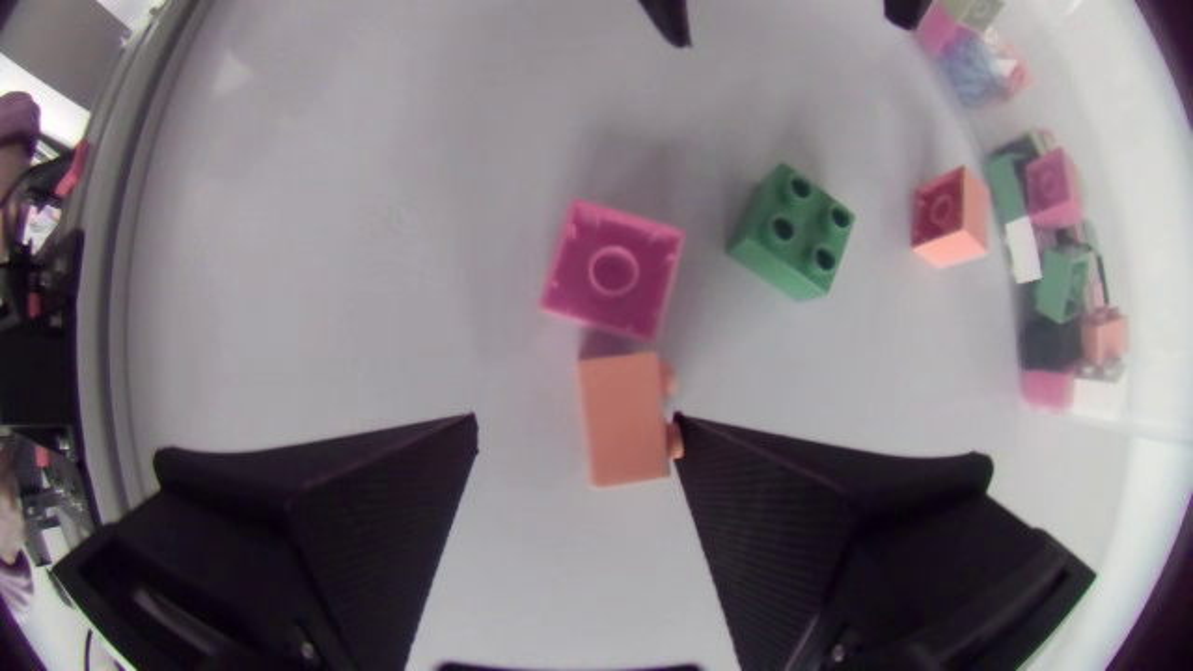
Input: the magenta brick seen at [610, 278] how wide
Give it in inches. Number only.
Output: 1.2
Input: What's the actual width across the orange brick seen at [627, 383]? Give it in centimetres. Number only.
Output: 1.8
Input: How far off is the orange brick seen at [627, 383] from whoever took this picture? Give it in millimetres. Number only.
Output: 98
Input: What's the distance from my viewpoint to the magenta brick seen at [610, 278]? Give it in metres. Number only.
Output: 0.112
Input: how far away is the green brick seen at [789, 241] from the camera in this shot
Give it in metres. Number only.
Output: 0.110
